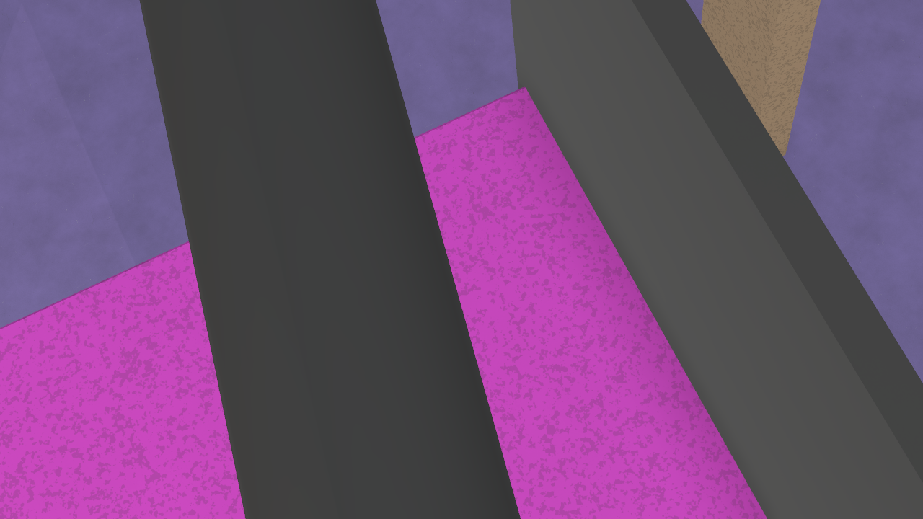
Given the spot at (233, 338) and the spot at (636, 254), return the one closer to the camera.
spot at (233, 338)
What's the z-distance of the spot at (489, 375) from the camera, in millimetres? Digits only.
981
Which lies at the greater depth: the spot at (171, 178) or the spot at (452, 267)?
spot at (171, 178)
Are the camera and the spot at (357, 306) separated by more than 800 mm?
No
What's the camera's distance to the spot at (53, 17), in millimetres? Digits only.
2188
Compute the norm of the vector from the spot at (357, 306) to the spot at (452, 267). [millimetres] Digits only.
616
